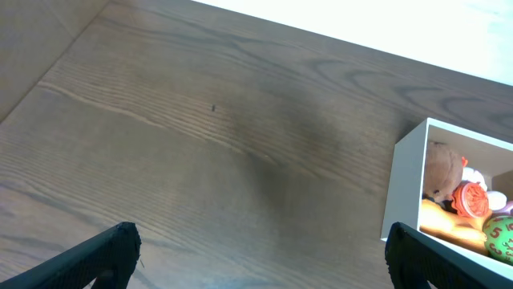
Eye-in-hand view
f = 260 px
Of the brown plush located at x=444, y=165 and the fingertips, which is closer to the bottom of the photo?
the fingertips

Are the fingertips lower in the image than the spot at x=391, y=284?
no

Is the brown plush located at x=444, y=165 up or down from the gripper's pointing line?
down

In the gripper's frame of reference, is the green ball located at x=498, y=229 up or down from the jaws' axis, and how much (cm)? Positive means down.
19.2

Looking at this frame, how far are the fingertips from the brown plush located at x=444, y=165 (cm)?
40.7

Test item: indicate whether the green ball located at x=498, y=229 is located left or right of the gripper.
right

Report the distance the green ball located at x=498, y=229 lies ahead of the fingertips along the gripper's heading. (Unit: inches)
8.0

